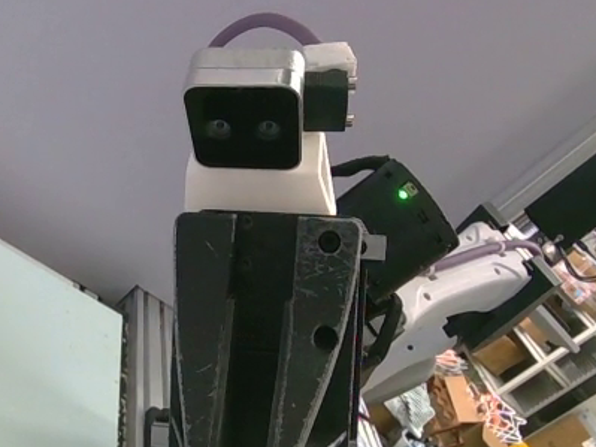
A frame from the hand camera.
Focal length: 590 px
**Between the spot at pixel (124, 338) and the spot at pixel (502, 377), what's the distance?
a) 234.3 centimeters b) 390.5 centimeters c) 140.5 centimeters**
b

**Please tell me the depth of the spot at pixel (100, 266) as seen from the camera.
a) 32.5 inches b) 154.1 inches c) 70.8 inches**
a

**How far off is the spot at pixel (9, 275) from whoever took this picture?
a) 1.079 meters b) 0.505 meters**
b

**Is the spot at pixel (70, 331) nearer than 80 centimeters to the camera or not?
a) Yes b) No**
a

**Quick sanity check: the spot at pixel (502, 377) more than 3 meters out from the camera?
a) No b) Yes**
b

